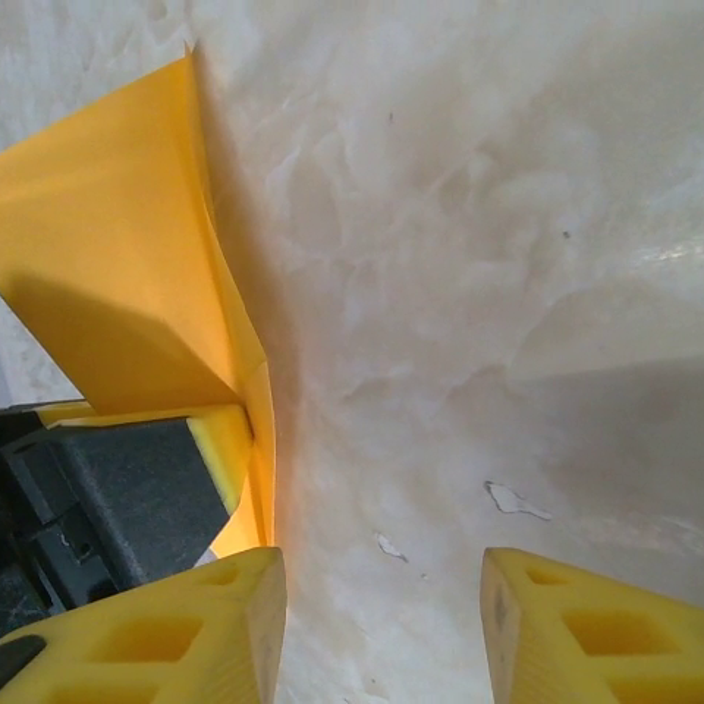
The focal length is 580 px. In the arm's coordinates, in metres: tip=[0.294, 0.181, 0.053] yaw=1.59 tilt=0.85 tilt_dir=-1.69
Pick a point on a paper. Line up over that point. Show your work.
Paper: pixel (84, 223)
Where the gripper would land: (538, 480)
Error right in the image ≈ -0.163 m
Error up in the image ≈ 0.041 m
Image right, in the arm's axes = (cos(yaw), sin(yaw)) = (cos(1.59), sin(1.59)) = (-0.019, 1.000)
Image up, in the arm's axes = (-sin(yaw), cos(yaw)) = (-1.000, -0.019)
Move = error right × image right + error up × image up = -0.163 × (-0.019, 1.000) + 0.041 × (-1.000, -0.019) = (-0.038, -0.164) m
Target = tip + move = (0.294, 0.181) + (-0.038, -0.164) = (0.256, 0.017) m
Length of the move = √((-0.038)² + (-0.164)²) = 0.168 m
Lined up before the move (within 0.02 m)? 0.168 ≥ 0.02, so no
